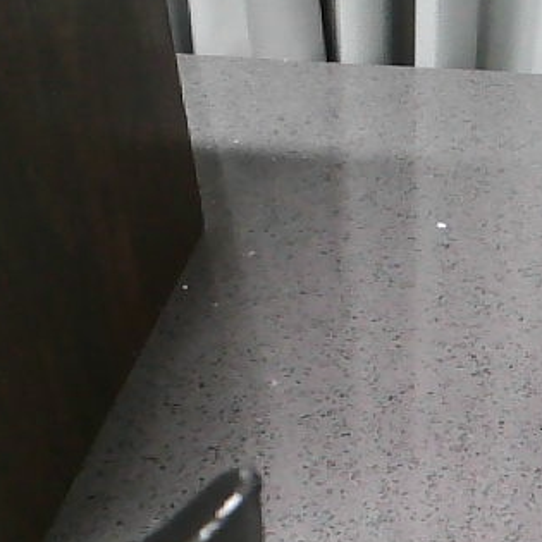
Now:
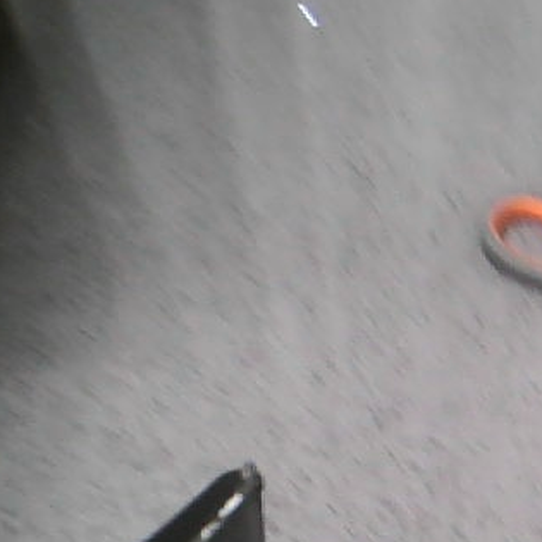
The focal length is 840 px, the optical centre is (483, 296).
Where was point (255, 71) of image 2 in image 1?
[396, 270]
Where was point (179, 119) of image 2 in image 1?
[331, 306]
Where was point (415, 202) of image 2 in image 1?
[528, 394]
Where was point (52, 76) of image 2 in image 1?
[230, 262]
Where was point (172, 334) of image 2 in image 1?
[313, 493]
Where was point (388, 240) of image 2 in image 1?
[503, 426]
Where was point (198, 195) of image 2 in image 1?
[343, 372]
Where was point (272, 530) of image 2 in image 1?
out of view
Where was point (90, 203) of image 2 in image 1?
[253, 372]
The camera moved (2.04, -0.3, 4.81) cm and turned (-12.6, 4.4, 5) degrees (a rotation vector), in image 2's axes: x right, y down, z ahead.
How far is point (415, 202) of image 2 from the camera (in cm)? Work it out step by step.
Match in image 1: (528, 394)
Lens distortion: small
Corrected for the turn = (528, 394) rotated by (12.6, -4.4, -5) degrees = (464, 207)
Parallax in x = 464 - 415 = 49 px
Pixels from centre = 464 - 483 = -19 px
Depth = (focal length · move right - pixels from centre · move ahead) / parallax = (840 · 2.04 - (-19) · 4.81) / 49 = (1713.6 - (-91.39)) / 49 = 1804.99 / 49 = 36.8 cm
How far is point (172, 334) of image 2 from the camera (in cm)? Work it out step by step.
Match in image 1: (313, 493)
Lens distortion: small
Corrected for the turn = (313, 493) rotated by (12.6, -4.4, -5) degrees = (260, 323)
Parallax in x = 260 - 172 = 88 px
Pixels from centre = 260 - 483 = -223 px
Depth = (focal length · move right - pixels from centre · move ahead) / parallax = (840 · 2.04 - (-223) · 4.81) / 88 = (1713.6 - (-1072.63)) / 88 = 2786.23 / 88 = 31.7 cm
